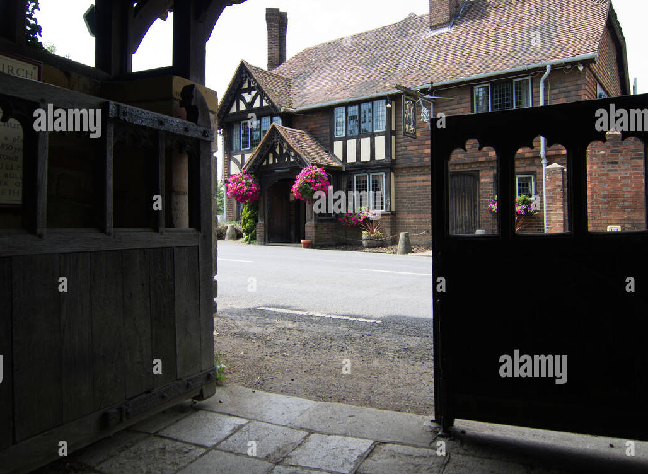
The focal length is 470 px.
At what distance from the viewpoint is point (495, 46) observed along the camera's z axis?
54.2ft

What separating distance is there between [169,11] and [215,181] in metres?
1.71

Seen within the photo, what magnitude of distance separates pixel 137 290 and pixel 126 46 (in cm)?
214

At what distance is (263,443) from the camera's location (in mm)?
2404

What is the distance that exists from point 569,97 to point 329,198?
30.4ft

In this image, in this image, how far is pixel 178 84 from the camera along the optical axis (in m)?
3.26

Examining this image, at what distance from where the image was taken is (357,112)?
1941 centimetres

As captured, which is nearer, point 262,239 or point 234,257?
point 234,257

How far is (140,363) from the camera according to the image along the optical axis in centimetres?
258

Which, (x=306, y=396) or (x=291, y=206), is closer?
(x=306, y=396)

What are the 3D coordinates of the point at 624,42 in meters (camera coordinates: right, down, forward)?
(11.47, -7.42, 17.37)

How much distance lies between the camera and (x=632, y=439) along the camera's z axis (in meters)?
2.05

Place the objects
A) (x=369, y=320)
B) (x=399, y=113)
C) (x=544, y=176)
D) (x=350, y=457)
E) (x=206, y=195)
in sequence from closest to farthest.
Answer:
(x=350, y=457) < (x=206, y=195) < (x=369, y=320) < (x=544, y=176) < (x=399, y=113)

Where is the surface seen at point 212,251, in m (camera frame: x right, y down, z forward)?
(-0.75, 0.10, 3.23)

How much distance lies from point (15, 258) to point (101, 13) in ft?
7.99

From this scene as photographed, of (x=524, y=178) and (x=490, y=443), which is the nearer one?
(x=490, y=443)

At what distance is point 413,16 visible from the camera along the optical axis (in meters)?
20.8

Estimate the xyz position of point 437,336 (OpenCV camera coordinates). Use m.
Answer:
(0.60, 0.52, 2.46)

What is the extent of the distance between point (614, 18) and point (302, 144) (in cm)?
1208

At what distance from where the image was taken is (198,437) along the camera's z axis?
251 centimetres

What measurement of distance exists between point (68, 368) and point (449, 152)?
2098 mm

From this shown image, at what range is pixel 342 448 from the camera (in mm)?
2324

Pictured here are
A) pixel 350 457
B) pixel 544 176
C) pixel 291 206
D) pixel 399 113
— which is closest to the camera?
pixel 350 457
